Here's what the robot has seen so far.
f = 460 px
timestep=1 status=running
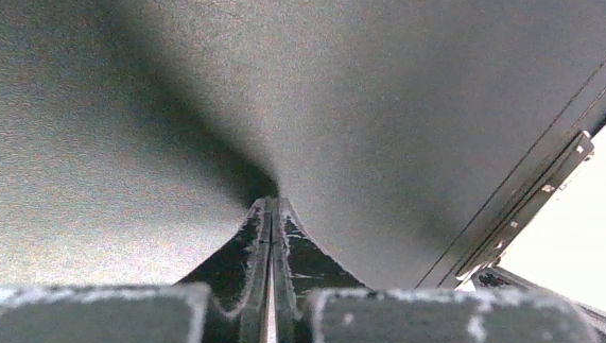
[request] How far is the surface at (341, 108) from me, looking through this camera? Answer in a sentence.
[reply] The depth is 14.2 centimeters.
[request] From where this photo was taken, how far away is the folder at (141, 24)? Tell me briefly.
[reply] Looks like 9.7 centimeters.
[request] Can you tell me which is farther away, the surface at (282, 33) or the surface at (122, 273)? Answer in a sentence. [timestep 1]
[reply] I think the surface at (122, 273).
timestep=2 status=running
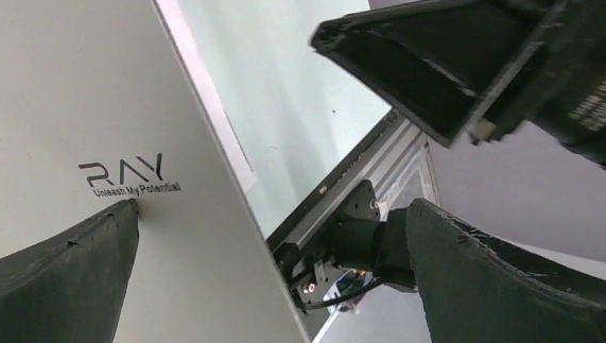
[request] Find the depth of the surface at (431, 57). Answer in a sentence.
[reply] It's 19.7 centimeters away.
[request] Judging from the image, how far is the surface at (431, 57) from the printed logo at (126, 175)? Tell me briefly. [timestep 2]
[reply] Best guess: 13.4 centimeters.
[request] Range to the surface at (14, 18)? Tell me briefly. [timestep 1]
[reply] 8.4 centimeters or so.
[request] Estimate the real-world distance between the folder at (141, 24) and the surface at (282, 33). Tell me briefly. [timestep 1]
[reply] About 3.6 centimeters.
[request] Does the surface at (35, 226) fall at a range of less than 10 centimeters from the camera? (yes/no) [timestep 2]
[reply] no
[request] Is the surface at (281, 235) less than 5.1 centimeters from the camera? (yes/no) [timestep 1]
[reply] no
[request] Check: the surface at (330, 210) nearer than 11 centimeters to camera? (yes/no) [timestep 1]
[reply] no
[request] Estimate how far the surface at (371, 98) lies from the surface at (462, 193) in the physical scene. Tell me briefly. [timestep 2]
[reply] Straight line: 27.4 centimeters.
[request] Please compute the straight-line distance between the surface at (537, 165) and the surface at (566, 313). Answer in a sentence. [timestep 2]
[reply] I get 71.8 centimeters.
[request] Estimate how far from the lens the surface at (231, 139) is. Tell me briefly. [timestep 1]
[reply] Roughly 12.8 centimeters from the viewpoint.
